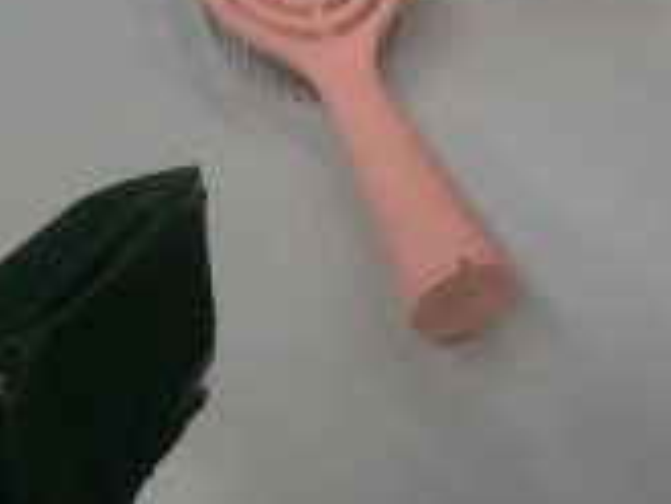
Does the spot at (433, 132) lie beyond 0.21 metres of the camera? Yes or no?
yes
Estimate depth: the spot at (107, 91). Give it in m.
0.321
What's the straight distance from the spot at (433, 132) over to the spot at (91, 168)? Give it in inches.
4.4
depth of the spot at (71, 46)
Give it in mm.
336
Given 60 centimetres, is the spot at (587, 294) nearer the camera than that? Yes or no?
yes
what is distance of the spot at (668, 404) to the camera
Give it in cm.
23.1
